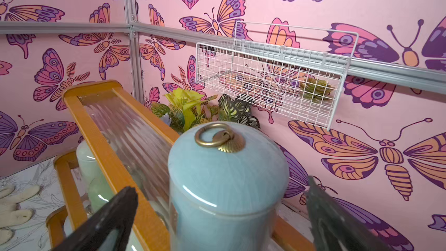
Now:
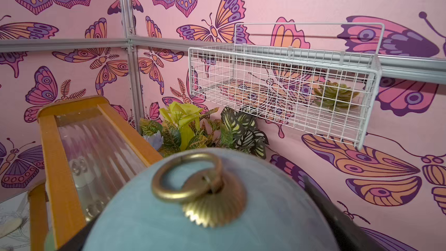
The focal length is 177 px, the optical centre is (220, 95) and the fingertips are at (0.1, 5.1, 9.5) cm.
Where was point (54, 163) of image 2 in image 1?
[91, 133]
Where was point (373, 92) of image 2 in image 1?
[339, 90]
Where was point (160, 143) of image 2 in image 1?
[168, 123]
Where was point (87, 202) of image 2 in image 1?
[122, 164]
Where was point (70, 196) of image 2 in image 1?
[112, 157]
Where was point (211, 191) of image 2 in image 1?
[230, 138]
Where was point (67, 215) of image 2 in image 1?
[115, 170]
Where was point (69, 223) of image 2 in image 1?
[119, 175]
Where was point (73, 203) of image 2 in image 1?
[116, 162]
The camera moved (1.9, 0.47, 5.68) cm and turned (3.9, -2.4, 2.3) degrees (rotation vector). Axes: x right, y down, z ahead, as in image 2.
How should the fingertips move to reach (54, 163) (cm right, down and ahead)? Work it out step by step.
In image 1: (91, 133)
Lens distortion: small
Without the rotation = (91, 133) rotated by (-3.9, 2.4, -2.3) degrees = (102, 149)
Shift in x = 102 - 54 = 48 px
Pixels from centre = 102 - 220 = -118 px
Depth = (focal length × move right - pixels from centre × move ahead) / shift = (177 × 1.9 - (-118) × 5.68) / 48 = (336.3 - (-670.24)) / 48 = 1006.54 / 48 = 21.0 cm
Right of the camera ≈ -19.8 cm
Down from the camera ≈ 7.5 cm
From the fingertips = (right, down, depth) - fingertips = (-19.8, 7.5, 21.0) - (0.1, 5.1, 9.5) = (-19.9, 2.4, 11.5) cm
Between the fingers? no
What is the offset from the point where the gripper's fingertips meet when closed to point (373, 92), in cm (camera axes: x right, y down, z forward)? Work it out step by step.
In image 1: (339, 90)
Lens distortion: small
Without the rotation = (339, 90) rotated by (-3.9, 2.4, -2.3) degrees = (350, 97)
Shift in x = 350 - 373 = -23 px
Pixels from centre = 350 - 220 = 130 px
Depth = (focal length × move right - pixels from centre × move ahead) / shift = (177 × 1.9 - 130 × 5.68) / (-23) = (336.3 - 738.4) / (-23) = -402.1 / (-23) = 17.5 cm
Right of the camera = (x - centre x) × depth / focal length = (373 - 220) × 17.5 / 177 = 15.1 cm
Down from the camera = (y - centre y) × depth / focal length = (92 - 95) × 17.5 / 177 = -0.3 cm
From the fingertips = (right, down, depth) - fingertips = (15.1, -0.3, 17.5) - (0.1, 5.1, 9.5) = (15.0, -5.4, 8.0) cm
Between the fingers? no
